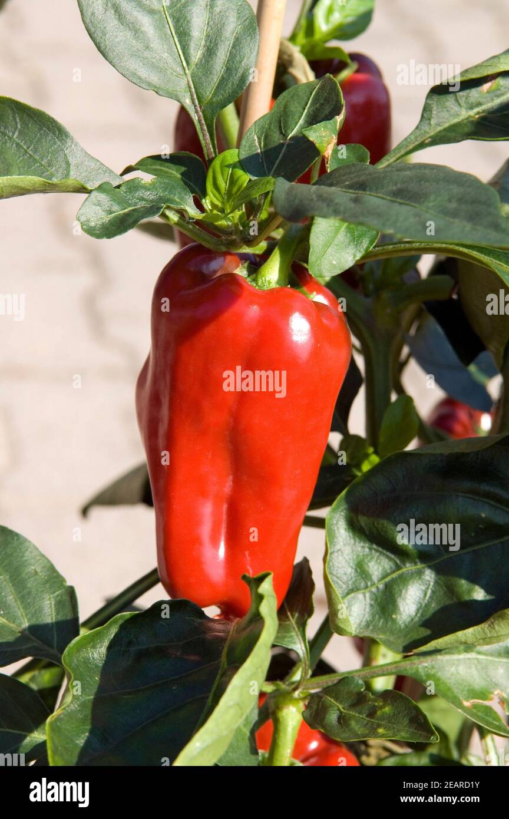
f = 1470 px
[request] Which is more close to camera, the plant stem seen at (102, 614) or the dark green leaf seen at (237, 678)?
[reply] the dark green leaf
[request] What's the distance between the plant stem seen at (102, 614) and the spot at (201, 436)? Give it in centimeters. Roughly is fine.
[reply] 10 centimetres
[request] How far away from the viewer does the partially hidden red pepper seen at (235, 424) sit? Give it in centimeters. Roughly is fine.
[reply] 48 centimetres
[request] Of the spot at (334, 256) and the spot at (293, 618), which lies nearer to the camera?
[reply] the spot at (334, 256)
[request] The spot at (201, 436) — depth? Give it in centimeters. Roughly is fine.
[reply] 48 centimetres
